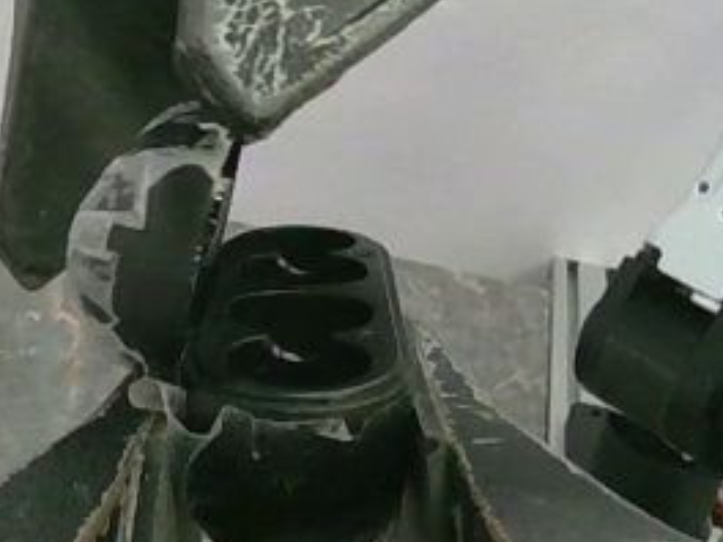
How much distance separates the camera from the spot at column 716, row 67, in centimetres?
That's 75.8 centimetres.
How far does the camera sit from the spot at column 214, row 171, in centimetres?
It's 13.4 centimetres away.
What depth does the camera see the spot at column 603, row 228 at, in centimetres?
Roughly 82.5 centimetres.
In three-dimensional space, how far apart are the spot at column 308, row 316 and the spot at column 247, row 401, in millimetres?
Roughly 21 millimetres in a straight line.
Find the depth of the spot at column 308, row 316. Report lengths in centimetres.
That's 13.5 centimetres.
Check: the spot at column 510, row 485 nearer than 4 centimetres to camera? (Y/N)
N
